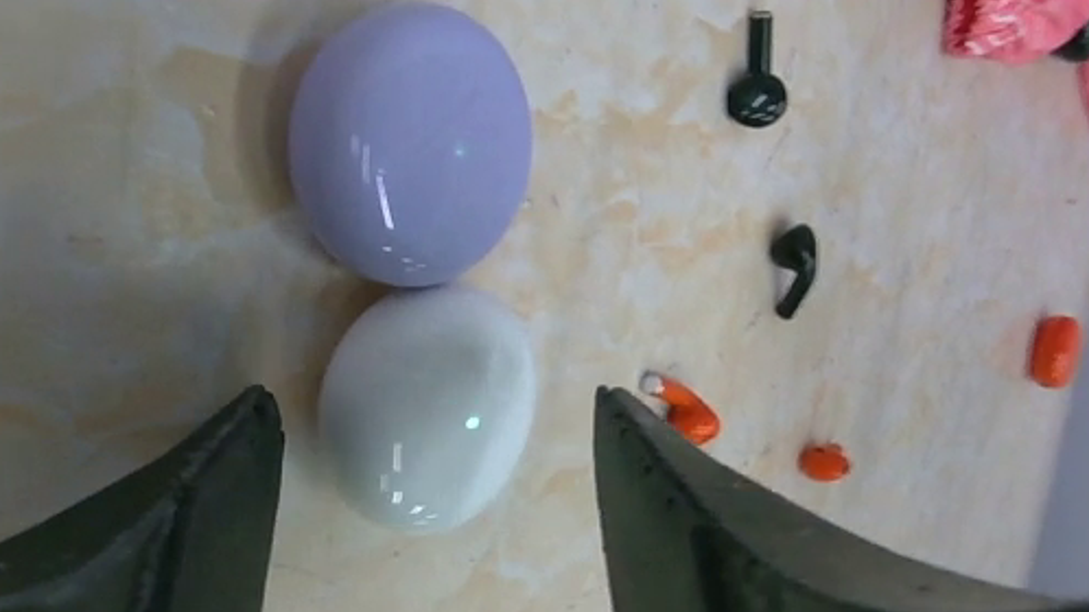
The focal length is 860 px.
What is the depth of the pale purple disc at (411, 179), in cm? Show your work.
Physical size ≈ 4.7 cm
Edge pixels: (411, 5), (411, 285)
Size in the image = 285 - 5 = 280 px
Distance = focal length * physical size / size in the image = 860 * 4.7 / 280 = 14.4 cm
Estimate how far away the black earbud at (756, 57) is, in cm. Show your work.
Physical size ≈ 3.3 cm
Edge pixels: (756, 12), (756, 127)
Size in the image = 127 - 12 = 115 px
Distance = focal length * physical size / size in the image = 860 * 3.3 / 115 = 24.7 cm
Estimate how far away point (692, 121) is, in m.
0.23
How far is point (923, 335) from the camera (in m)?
0.40
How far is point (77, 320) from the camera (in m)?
0.13
